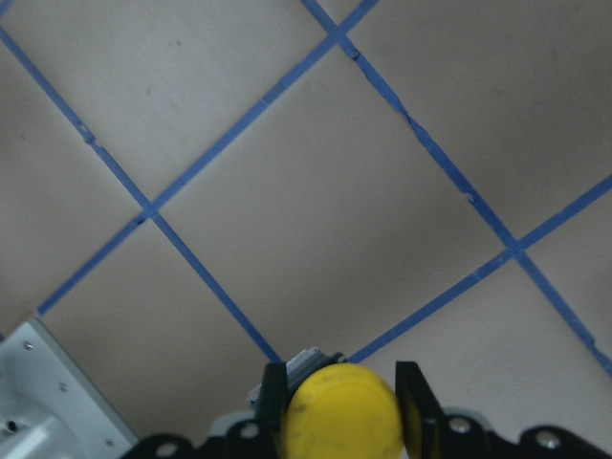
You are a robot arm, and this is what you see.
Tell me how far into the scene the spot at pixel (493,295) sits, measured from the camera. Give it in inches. approximately 15.3 in
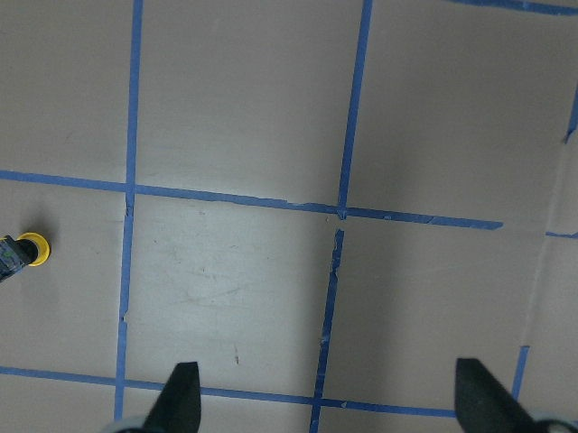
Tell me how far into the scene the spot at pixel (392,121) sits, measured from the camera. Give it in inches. approximately 18.1 in
